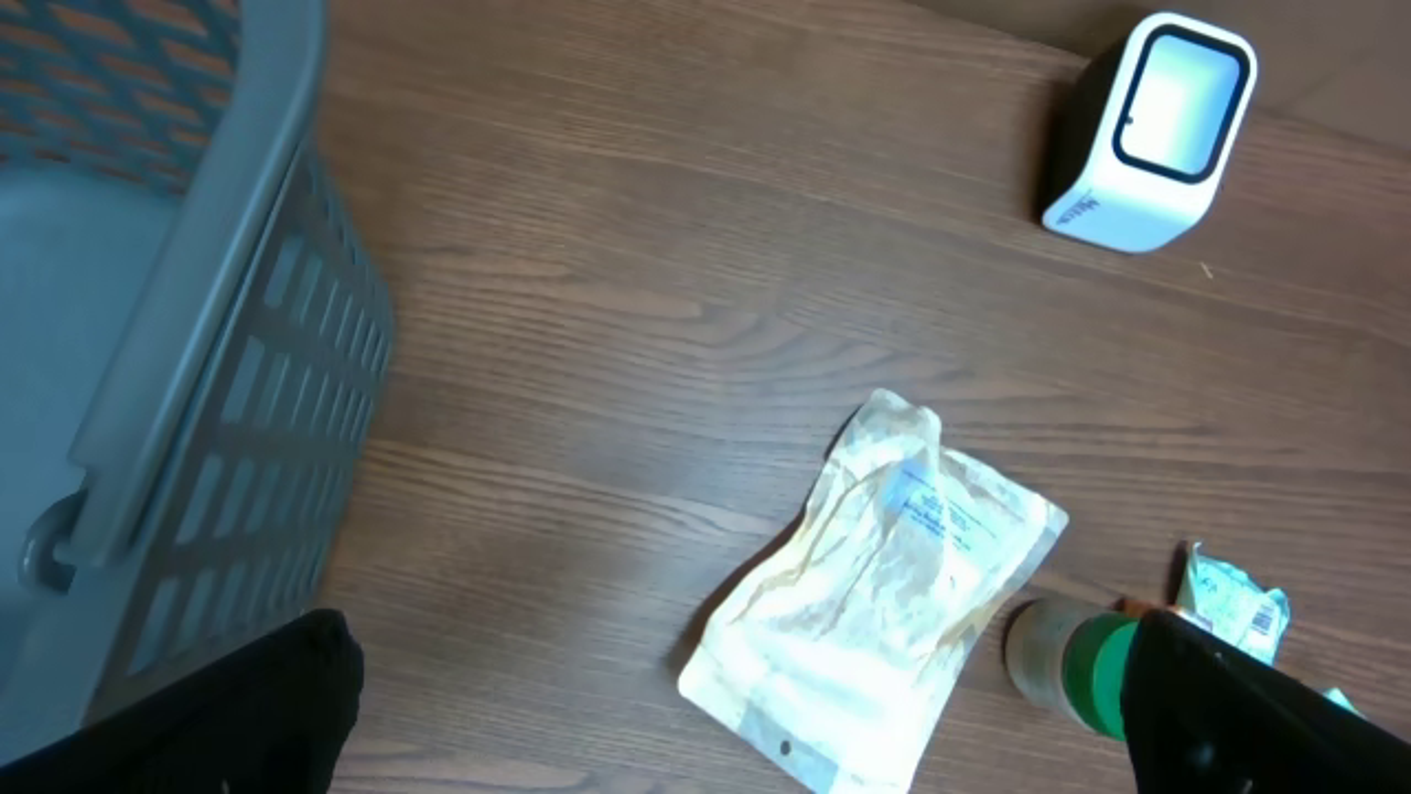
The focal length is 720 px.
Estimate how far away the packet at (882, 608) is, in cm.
41.4
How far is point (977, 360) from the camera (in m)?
0.48
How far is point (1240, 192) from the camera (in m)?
0.53
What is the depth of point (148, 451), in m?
0.15
